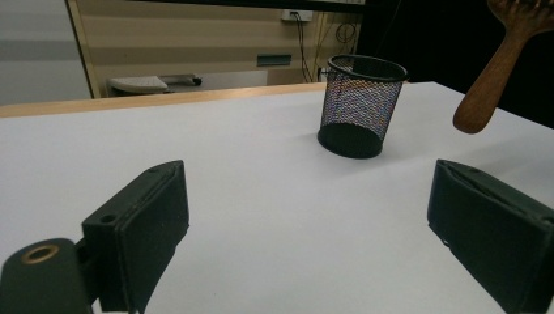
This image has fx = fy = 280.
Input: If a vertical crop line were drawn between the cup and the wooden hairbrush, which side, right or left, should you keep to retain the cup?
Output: left
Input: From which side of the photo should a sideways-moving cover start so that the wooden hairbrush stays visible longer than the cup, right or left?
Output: left
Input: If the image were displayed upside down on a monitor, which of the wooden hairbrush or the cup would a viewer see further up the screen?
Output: the cup
